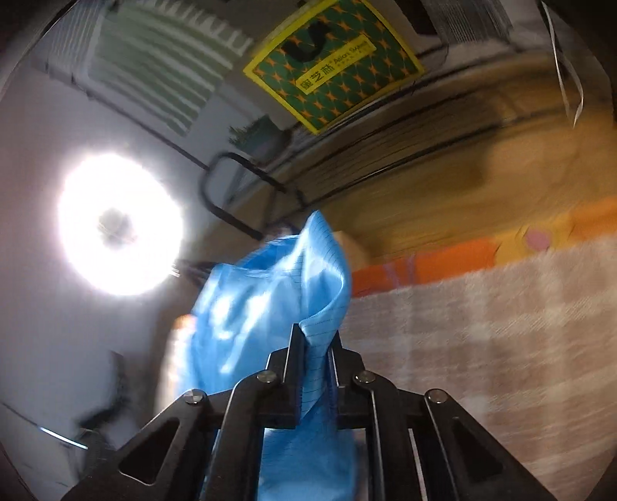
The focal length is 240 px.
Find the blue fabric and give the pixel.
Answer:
[270,301]

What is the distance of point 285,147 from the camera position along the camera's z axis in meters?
0.675

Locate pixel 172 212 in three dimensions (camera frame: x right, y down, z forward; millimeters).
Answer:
(-266, -102, 401)

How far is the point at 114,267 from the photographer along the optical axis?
1.235 ft

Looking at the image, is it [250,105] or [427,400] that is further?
[250,105]

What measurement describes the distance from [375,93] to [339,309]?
52.0 cm

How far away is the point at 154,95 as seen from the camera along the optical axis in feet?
1.582

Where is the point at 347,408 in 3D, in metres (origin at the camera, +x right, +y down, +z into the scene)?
(0.012, 0.047, 0.067)

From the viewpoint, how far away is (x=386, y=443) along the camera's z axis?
1.85 inches

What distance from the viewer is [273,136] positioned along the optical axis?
657 mm

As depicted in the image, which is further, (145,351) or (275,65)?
(145,351)

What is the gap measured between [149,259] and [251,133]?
1.632 ft

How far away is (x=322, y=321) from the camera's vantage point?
111mm

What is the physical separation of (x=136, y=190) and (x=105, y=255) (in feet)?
0.577

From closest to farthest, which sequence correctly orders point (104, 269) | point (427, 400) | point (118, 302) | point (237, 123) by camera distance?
1. point (427, 400)
2. point (104, 269)
3. point (237, 123)
4. point (118, 302)

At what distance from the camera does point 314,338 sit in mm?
108

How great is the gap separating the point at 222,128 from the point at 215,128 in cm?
2.3

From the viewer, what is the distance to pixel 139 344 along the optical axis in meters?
1.853
